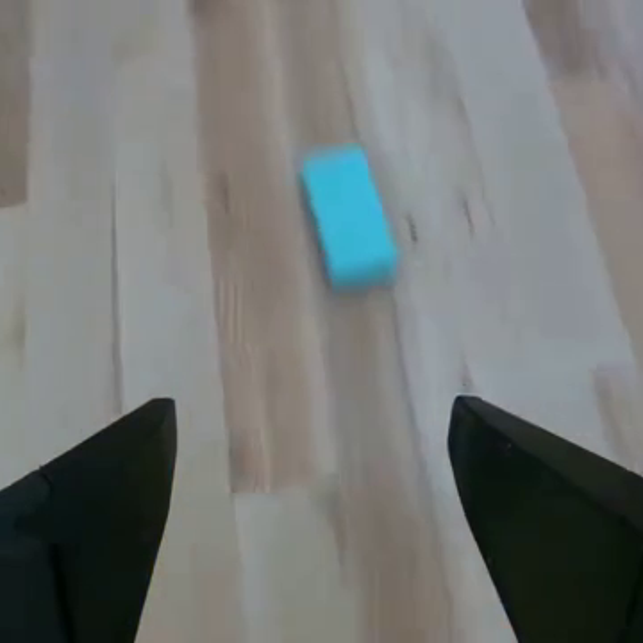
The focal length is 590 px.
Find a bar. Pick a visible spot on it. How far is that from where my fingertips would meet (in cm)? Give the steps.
Where the fingertips would meet: at (316, 424), depth ≈ 10.9 cm
Bar: at (349, 217), depth ≈ 25.5 cm
Forward = object depth - fingertip depth = 25.5 - 10.9 = 14.6 cm
Right of the fingertips ≈ 2.9 cm
Down from the fingertips ≈ -6.6 cm
Straight-line distance = √(forward² + right² + down²) = √(14.6² + 2.9² + (-6.6)²) = 16.3 cm
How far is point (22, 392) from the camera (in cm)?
25.6
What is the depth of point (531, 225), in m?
0.265
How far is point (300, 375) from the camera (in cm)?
25.1
